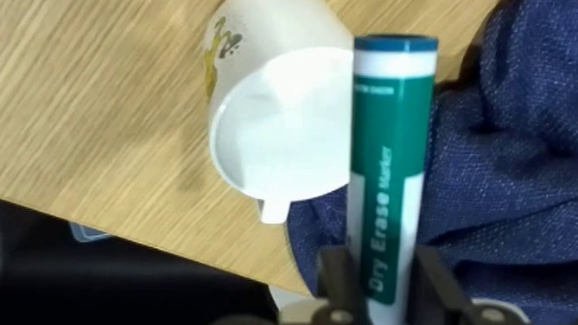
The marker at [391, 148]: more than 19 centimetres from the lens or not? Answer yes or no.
no
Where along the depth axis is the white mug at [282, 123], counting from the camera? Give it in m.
approx. 0.297 metres
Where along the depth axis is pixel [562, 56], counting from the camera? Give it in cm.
approx. 38.8 centimetres
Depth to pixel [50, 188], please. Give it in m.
approx. 0.396 metres
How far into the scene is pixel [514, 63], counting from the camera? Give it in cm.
approx. 38.2 centimetres
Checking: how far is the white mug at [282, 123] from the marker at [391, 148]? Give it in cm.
approx. 15.4 centimetres
